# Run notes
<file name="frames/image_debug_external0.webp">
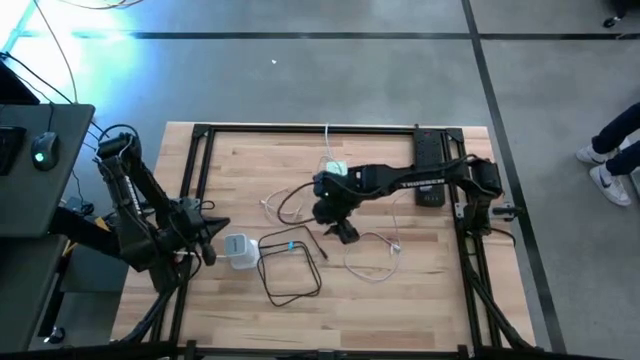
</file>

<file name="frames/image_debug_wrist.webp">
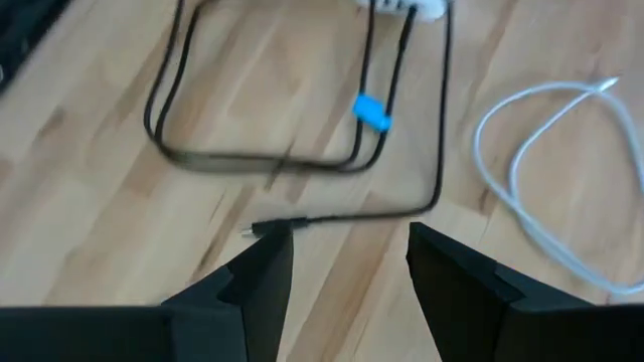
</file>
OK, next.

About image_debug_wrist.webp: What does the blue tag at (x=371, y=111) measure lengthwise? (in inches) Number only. 1.3
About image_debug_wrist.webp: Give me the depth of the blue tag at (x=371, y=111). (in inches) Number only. 9.5
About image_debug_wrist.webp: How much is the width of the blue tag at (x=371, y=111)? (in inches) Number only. 0.7
